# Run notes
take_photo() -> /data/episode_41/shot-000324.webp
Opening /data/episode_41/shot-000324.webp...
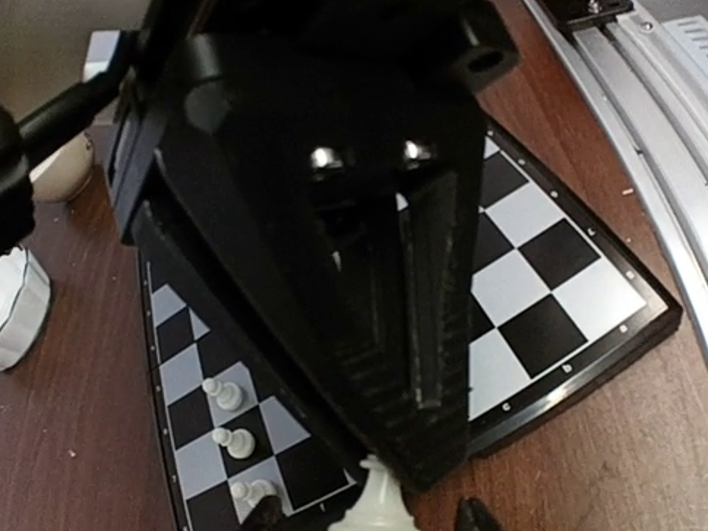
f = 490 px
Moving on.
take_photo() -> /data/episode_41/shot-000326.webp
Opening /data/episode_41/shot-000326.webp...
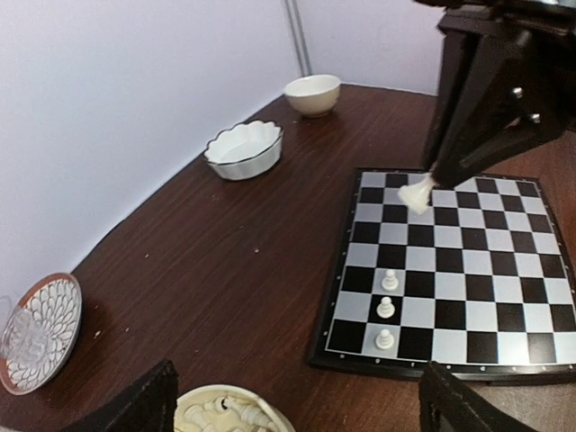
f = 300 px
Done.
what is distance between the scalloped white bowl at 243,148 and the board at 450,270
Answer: 41.4 centimetres.
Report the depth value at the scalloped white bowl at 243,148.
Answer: 54.6 centimetres.
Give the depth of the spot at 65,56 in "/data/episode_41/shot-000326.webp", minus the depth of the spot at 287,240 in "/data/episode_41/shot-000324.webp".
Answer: 26.8 centimetres.
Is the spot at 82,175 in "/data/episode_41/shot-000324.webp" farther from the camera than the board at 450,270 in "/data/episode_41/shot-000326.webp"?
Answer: Yes.
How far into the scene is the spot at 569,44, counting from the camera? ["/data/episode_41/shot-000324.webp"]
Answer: 32.8 centimetres.
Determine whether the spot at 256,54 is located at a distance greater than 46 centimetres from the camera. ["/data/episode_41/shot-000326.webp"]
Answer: Yes.
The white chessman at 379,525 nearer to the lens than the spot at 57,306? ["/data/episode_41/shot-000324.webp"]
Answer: Yes.
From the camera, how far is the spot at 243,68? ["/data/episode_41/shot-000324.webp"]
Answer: 7.0 centimetres.
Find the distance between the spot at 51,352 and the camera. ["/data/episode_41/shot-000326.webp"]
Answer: 30.9 centimetres.
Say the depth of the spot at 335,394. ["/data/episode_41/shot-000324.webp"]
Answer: 8.4 centimetres.
